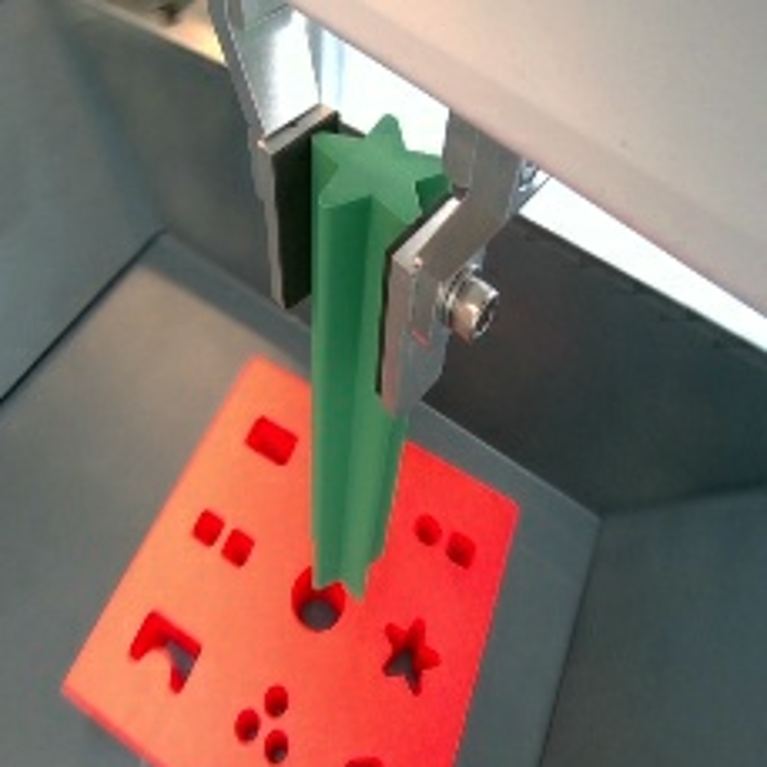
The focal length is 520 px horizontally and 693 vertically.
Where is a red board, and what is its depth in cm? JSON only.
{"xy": [216, 658], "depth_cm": 33.2}
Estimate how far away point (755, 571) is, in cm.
33.1
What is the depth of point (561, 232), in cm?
35.8
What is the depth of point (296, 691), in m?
0.33
